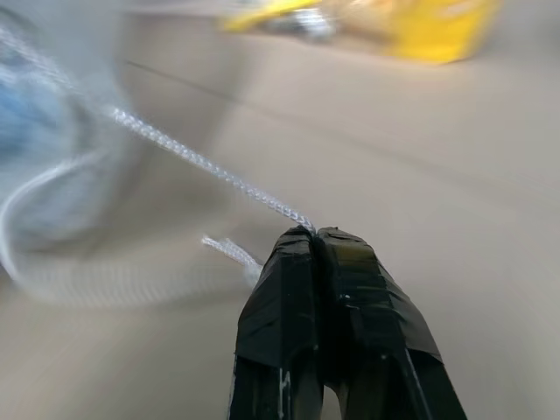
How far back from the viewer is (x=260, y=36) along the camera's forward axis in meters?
0.239

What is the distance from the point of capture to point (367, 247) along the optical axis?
76mm

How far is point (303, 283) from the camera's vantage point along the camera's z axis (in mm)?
65

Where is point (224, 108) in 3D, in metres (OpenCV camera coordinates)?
(-0.027, -0.055, 0.185)

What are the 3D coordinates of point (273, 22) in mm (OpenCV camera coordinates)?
(-1, -129, 235)

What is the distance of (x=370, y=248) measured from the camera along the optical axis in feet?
0.250

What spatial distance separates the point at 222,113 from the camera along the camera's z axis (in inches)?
7.13

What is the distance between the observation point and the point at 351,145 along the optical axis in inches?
6.50

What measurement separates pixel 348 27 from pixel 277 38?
0.048m

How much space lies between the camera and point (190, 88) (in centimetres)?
19.4

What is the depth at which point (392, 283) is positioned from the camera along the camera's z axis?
0.225ft

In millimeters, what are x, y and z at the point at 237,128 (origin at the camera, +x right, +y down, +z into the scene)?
(-19, -41, 172)

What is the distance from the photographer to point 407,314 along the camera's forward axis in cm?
6.2
